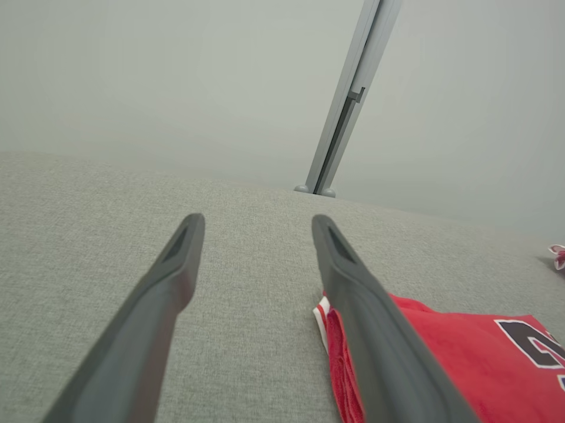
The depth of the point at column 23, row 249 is 22.4cm.
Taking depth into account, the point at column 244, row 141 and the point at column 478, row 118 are 57.7cm apart.
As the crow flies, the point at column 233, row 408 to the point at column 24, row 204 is 28.6cm.
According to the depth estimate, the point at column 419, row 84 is 65.6cm from the camera.
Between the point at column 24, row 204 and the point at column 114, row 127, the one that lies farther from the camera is the point at column 114, row 127.
